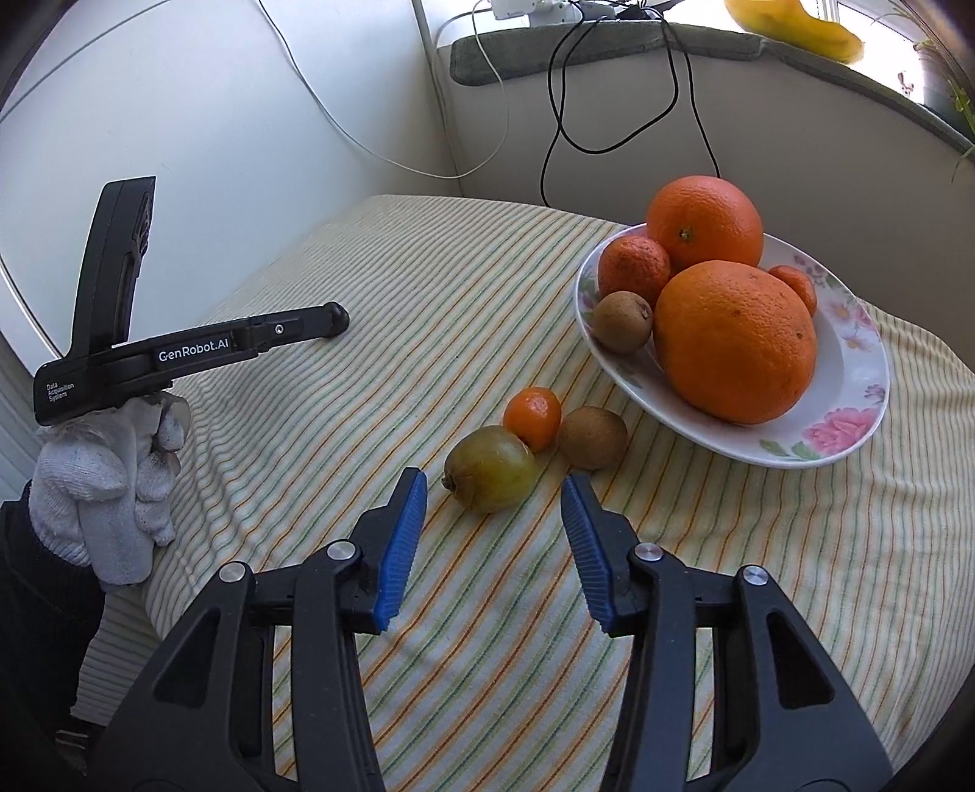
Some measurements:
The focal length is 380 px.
| range the white floral plate near [804, 443] to the kiwi near [621, 317] | 3.5 inches. |
| the green-brown fruit near [489, 471] width, estimated | 1.2 inches. |
